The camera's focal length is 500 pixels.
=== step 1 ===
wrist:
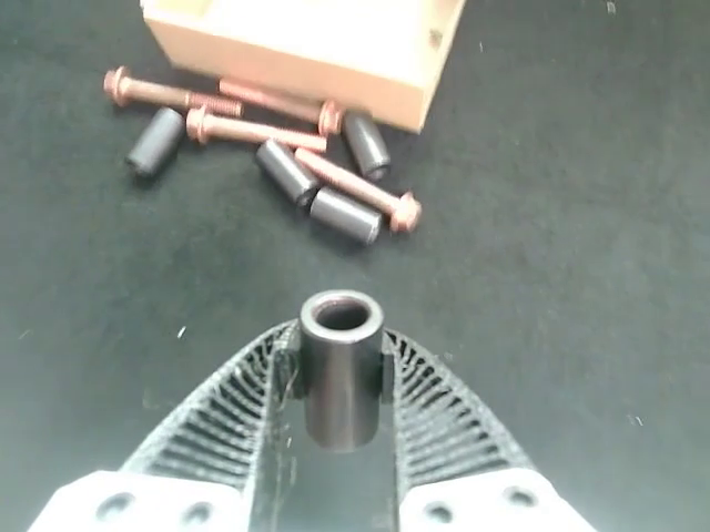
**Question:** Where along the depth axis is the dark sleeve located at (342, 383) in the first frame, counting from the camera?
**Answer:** 11.2 centimetres

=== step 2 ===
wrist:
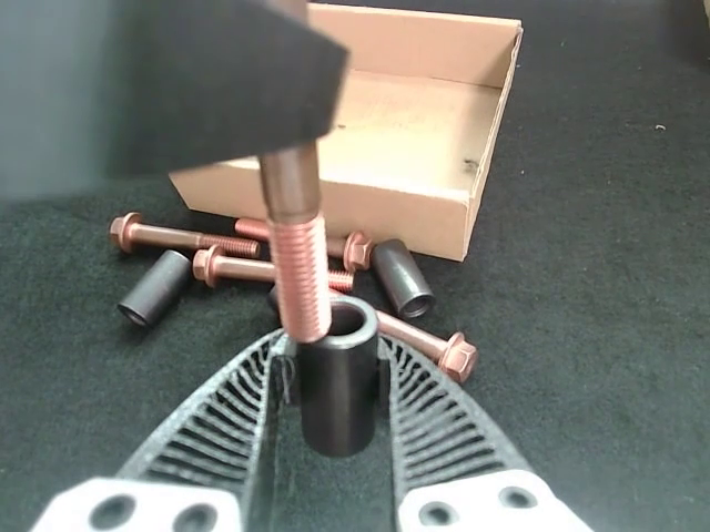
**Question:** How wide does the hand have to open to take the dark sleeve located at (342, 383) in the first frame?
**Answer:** 1.9 centimetres

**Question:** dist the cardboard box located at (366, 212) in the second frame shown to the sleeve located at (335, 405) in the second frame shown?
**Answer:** 12.9 centimetres

